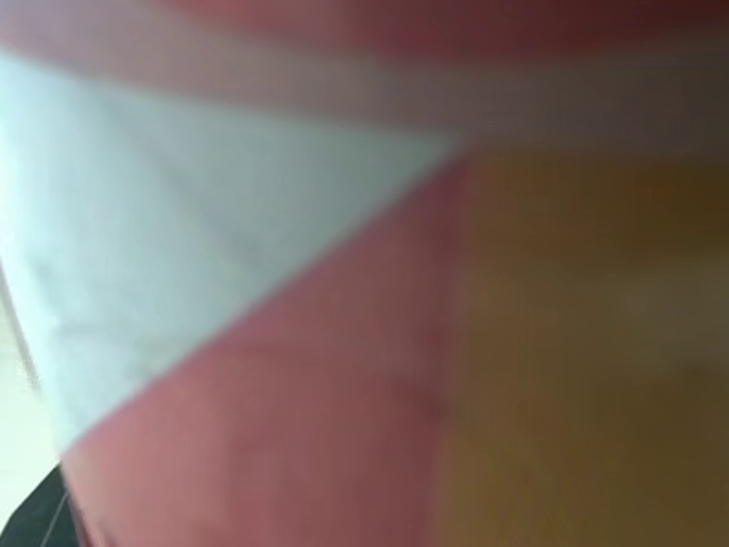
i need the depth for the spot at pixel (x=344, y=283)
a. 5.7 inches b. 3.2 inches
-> b
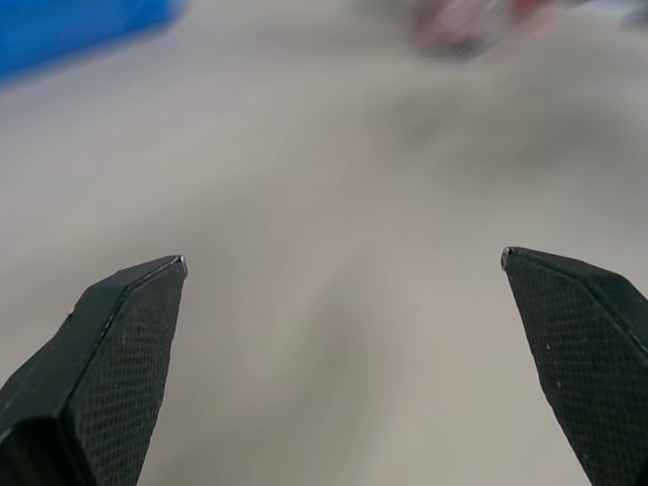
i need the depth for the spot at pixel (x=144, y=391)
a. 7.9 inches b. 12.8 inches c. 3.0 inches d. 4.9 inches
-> c
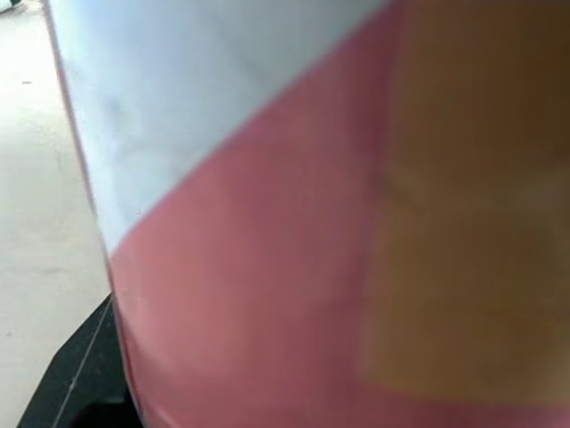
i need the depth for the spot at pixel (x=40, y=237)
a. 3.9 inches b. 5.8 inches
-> b
